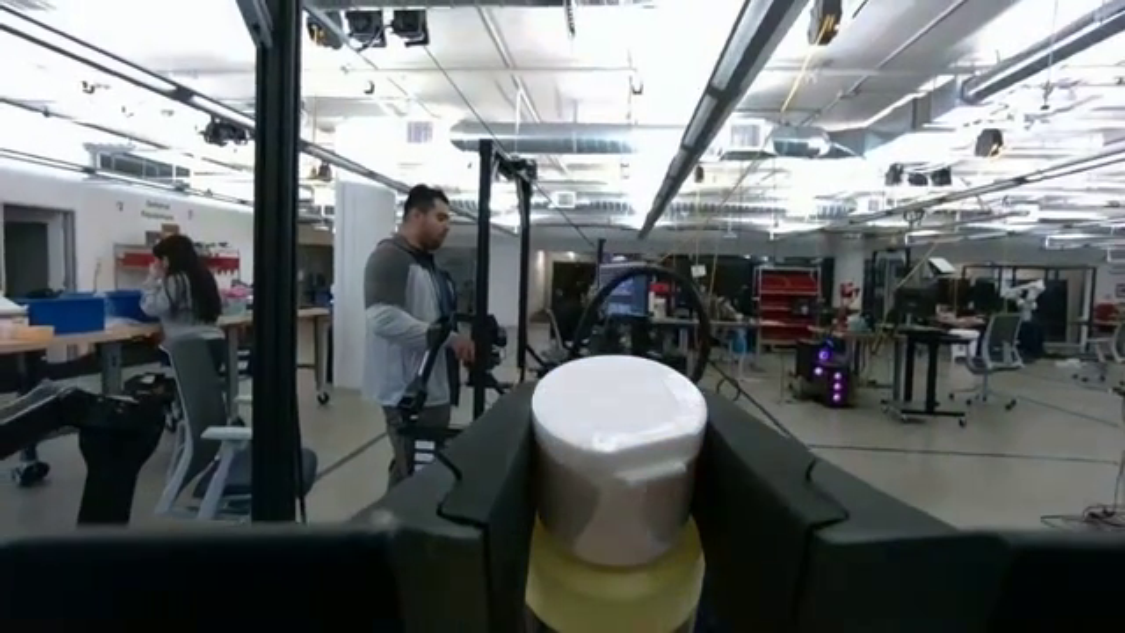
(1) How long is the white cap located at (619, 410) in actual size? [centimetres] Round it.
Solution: 3 cm
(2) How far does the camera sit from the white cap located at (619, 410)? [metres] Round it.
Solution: 0.09 m
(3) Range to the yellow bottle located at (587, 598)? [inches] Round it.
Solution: 4 in
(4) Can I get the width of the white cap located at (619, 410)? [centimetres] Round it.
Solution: 2 cm
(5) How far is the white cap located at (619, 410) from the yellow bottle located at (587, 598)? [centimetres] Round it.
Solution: 3 cm
